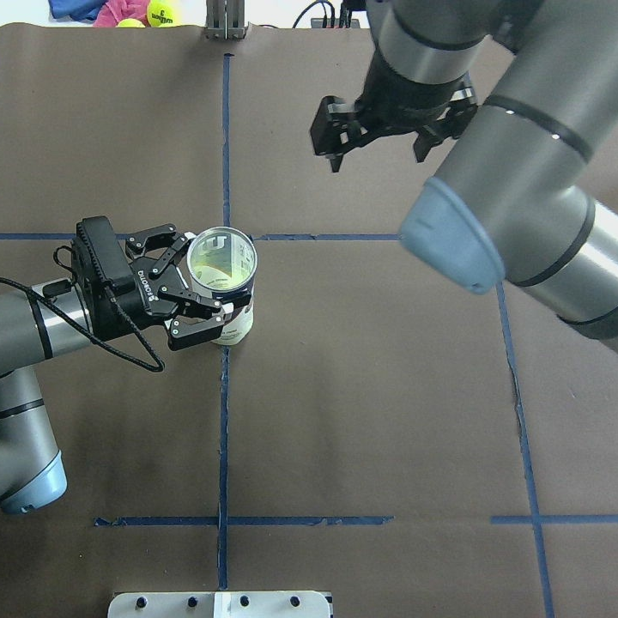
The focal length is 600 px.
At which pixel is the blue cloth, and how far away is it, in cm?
(84, 10), 117.1 cm
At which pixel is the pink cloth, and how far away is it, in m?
(112, 12), 1.157 m
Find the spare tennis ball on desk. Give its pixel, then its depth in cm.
(160, 13), 112.2 cm
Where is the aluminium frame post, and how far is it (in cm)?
(225, 19), 99.0 cm
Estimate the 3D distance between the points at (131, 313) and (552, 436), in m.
0.580
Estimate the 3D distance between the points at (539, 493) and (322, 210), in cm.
48.7
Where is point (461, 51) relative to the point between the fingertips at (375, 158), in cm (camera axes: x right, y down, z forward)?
1.4, -2.3, -21.0
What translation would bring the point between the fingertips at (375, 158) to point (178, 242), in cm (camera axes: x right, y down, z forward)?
-21.4, 8.5, 3.6
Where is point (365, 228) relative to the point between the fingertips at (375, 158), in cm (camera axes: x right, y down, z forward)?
4.4, 4.0, 26.3
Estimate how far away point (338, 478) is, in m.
0.780
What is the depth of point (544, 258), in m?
0.377
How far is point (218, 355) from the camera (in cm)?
82.9
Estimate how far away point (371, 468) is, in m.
0.785
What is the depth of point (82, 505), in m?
0.761
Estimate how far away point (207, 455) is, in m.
0.786
